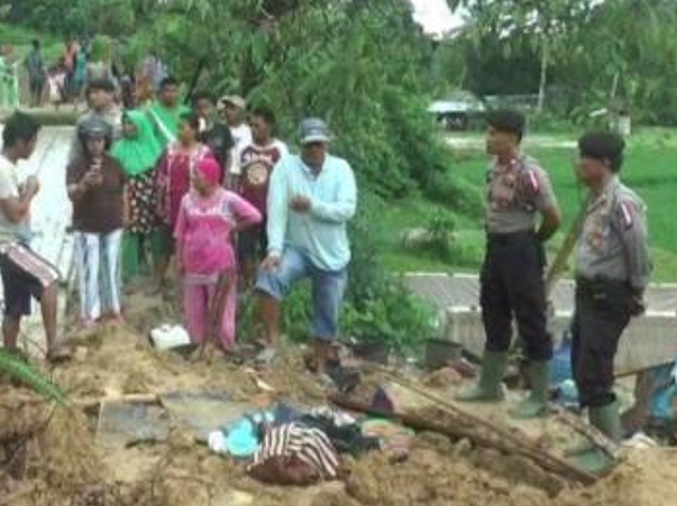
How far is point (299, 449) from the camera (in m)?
6.10
